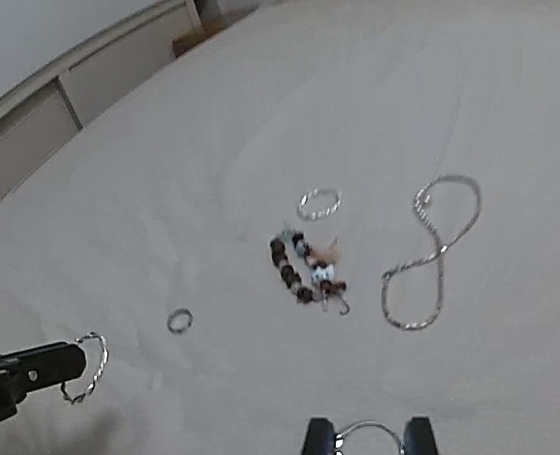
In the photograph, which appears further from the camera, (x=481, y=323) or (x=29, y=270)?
(x=29, y=270)

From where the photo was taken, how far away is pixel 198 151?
0.541 metres

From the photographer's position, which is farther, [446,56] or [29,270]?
[446,56]

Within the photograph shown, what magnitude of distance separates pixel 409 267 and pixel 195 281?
0.530 feet

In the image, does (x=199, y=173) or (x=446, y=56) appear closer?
(x=199, y=173)

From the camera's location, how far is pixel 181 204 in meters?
0.448

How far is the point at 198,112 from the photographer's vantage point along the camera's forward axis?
66.9 cm

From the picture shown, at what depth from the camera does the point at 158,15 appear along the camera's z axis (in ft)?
5.456

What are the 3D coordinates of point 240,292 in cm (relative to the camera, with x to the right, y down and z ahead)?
(-2.8, 4.5, 31.7)

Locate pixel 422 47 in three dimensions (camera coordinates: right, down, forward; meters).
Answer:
(0.204, -0.287, 0.639)

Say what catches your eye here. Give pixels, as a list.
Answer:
- small silver ring (368,452)

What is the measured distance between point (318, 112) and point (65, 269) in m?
0.331

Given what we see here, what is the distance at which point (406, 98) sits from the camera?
49.6cm

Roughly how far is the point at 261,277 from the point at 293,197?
0.095m

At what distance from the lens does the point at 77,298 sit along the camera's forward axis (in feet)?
1.265

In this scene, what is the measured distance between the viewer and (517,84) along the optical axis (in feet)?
1.523

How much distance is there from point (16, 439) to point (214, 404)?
0.597ft

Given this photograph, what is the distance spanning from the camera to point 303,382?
24.2cm
